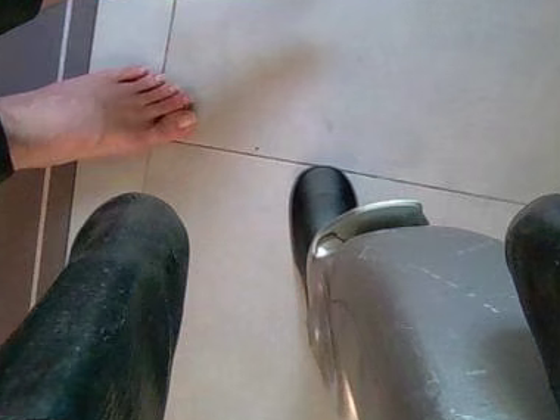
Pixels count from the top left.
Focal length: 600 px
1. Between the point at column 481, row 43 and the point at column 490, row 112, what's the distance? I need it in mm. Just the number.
73
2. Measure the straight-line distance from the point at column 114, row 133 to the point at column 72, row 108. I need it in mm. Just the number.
44
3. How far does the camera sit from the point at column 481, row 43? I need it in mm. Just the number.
604
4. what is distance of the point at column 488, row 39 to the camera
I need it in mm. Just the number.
603
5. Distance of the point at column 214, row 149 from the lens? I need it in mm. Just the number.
626
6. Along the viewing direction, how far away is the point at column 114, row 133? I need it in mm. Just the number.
589
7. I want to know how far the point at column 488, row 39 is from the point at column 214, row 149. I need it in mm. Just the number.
311
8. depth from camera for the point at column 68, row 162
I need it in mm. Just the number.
620
